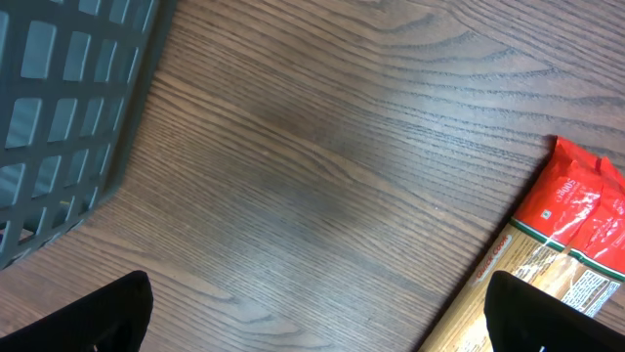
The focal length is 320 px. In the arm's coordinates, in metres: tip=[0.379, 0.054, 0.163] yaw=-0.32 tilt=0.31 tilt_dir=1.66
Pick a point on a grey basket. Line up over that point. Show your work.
Grey basket: at (81, 45)
Spot straight below the gripper: (339, 182)
Gap right in the picture ~ -0.132 m
Gap up in the picture ~ 0.088 m
Picture right, in the arm's axes = (cos(yaw), sin(yaw)) = (cos(-0.32), sin(-0.32)) = (0.949, -0.315)
Picture up, in the arm's axes = (-sin(yaw), cos(yaw)) = (0.315, 0.949)
Move = gap right * picture right + gap up * picture up = -0.132 * (0.949, -0.315) + 0.088 * (0.315, 0.949) = (-0.098, 0.125) m
Goal = tip + move = (0.379, 0.054) + (-0.098, 0.125) = (0.281, 0.179) m
Distance to move = sqrt((-0.098)**2 + 0.125**2) = 0.159 m
Lined up before the move (within 0.02 m)? 0.159 >= 0.02, so no
